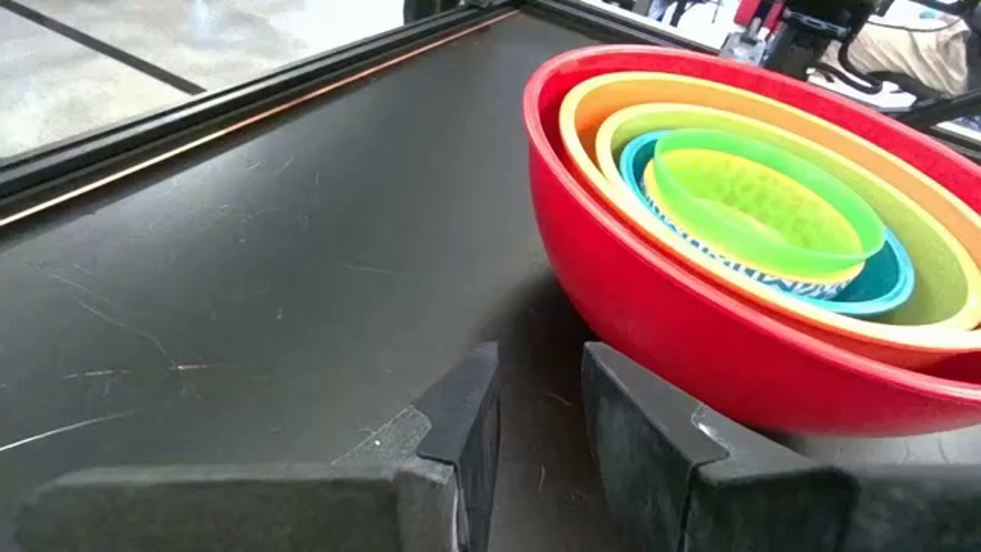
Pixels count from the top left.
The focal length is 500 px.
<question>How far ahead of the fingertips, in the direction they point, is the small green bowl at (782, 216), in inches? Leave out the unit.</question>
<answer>7.5</answer>
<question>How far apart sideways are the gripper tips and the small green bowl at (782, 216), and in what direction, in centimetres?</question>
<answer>15.8 right</answer>
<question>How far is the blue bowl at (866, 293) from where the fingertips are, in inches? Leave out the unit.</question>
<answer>8.0</answer>
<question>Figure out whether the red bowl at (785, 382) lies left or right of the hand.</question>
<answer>right</answer>
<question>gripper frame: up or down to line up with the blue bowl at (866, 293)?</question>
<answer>down</answer>
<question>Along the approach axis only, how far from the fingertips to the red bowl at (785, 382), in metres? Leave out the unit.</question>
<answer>0.035</answer>
